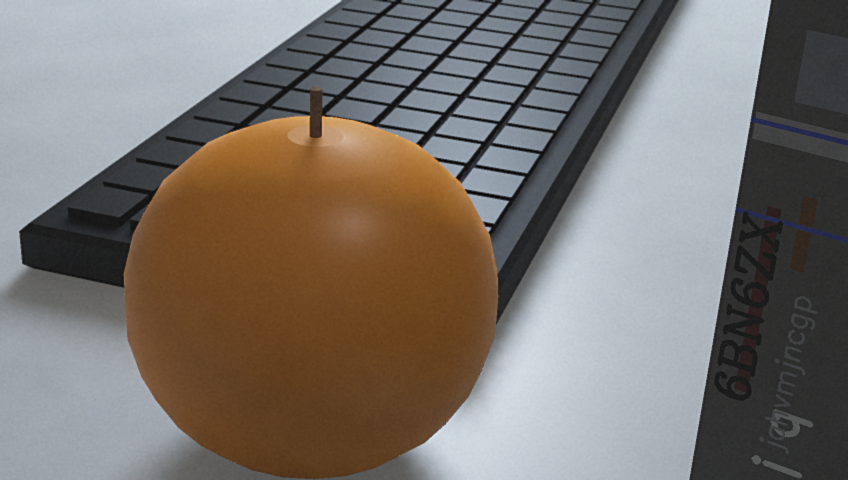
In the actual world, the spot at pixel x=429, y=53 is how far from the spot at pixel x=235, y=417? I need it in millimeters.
267
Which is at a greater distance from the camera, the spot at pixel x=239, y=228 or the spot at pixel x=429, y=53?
spot at pixel x=429, y=53
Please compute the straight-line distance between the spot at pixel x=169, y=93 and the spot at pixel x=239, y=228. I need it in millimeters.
255
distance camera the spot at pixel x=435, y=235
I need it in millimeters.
262
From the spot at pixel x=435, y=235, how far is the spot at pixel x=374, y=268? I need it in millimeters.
16
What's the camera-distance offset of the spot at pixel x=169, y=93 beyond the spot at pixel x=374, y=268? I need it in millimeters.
244
